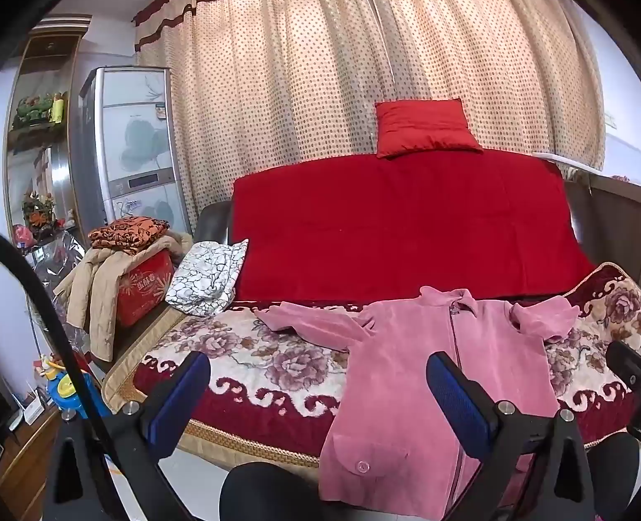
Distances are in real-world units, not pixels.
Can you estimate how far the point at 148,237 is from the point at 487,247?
44.5 inches
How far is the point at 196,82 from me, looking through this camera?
41.6 inches
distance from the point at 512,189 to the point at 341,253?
27.0 inches
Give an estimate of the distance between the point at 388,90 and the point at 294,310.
42.1 inches
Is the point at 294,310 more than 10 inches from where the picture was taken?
yep
